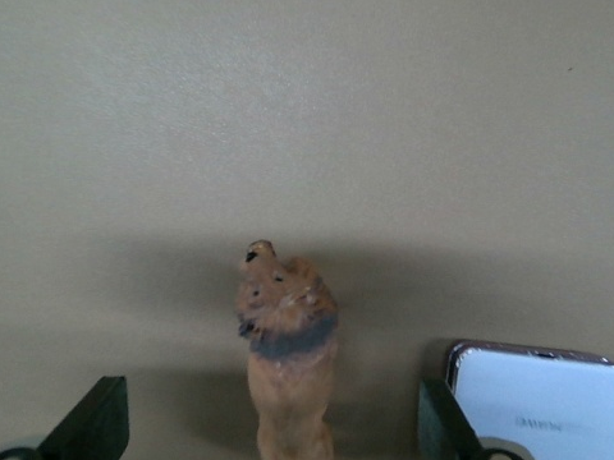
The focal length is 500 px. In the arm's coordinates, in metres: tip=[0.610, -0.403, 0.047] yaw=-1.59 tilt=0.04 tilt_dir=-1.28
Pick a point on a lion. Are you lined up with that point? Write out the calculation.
Lion: pixel (284, 382)
Going straight down, the gripper lands at: (275, 382)
Error right in the image: about 0.003 m
Error up in the image: about 0.000 m
Image right, in the arm's axes = (cos(yaw), sin(yaw)) = (cos(-1.59), sin(-1.59)) = (-0.019, -1.000)
Image up, in the arm's axes = (-sin(yaw), cos(yaw)) = (1.000, -0.019)
Move = error right * image right + error up * image up = 0.003 * (-0.019, -1.000) + 0.000 * (1.000, -0.019) = (0.000, -0.003) m
Target = tip + move = (0.610, -0.403) + (0.000, -0.003) = (0.610, -0.406) m
Distance to move = sqrt(0.000^2 + (-0.003)^2) = 0.003 m
Lined up (within 0.02 m)? 0.003 < 0.02, so yes
